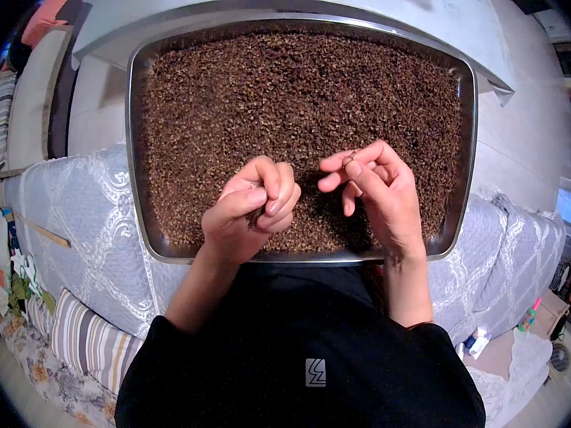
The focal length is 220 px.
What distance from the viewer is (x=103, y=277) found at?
447mm

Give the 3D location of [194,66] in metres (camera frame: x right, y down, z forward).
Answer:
(-0.140, -0.225, 0.257)

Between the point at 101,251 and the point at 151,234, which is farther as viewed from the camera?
the point at 101,251

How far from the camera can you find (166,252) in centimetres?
35.3

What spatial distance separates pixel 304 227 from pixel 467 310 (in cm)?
69.3

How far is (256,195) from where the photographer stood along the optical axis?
19.2cm

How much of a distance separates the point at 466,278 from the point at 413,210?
0.517 m

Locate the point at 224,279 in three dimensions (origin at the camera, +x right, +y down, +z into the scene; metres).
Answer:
(-0.080, 0.086, 0.272)

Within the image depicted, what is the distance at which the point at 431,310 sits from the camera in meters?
0.295

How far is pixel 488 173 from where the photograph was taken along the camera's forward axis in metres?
0.760

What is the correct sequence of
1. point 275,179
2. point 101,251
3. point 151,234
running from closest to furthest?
point 275,179 < point 151,234 < point 101,251

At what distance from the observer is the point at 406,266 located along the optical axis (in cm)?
24.5

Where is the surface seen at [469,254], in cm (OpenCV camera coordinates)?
(51.5, 11.1, 44.7)

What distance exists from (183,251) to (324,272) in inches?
10.27

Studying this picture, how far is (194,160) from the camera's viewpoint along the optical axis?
29.7cm

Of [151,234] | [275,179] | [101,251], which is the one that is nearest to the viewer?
[275,179]

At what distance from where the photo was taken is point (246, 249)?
0.257 meters

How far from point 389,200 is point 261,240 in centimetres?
15.4

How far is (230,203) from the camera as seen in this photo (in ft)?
0.623

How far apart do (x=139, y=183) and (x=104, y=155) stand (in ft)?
0.761

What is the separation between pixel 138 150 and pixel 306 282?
0.360 m

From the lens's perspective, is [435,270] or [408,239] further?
[435,270]
